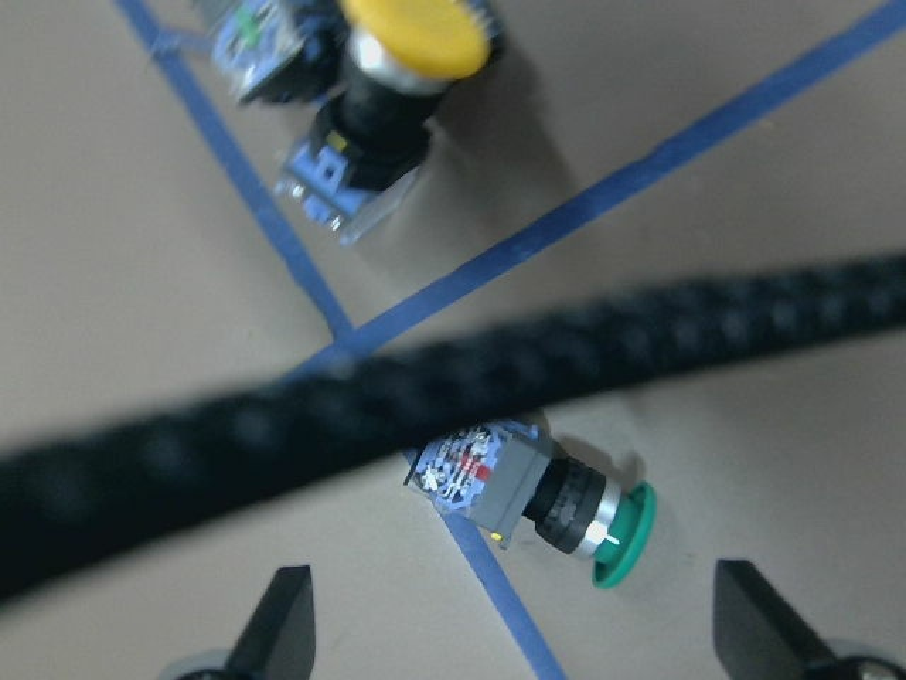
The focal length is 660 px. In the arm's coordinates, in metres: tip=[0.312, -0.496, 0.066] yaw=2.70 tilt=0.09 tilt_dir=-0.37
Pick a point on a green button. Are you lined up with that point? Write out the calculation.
Green button: pixel (544, 495)
Going straight down, the gripper lands at: (511, 502)
Gap right in the picture ~ 0.010 m
Gap up in the picture ~ 0.002 m
Picture right, in the arm's axes = (cos(yaw), sin(yaw)) = (cos(2.70), sin(2.70)) = (-0.904, 0.427)
Picture up, in the arm's axes = (-sin(yaw), cos(yaw)) = (-0.427, -0.904)
Move = gap right * picture right + gap up * picture up = 0.010 * (-0.904, 0.427) + 0.002 * (-0.427, -0.904) = (-0.010, 0.002) m
Goal = tip + move = (0.312, -0.496) + (-0.010, 0.002) = (0.302, -0.494) m
Length of the move = sqrt((-0.010)**2 + 0.002**2) = 0.010 m
Lined up (within 0.02 m)? 0.010 < 0.02, so yes
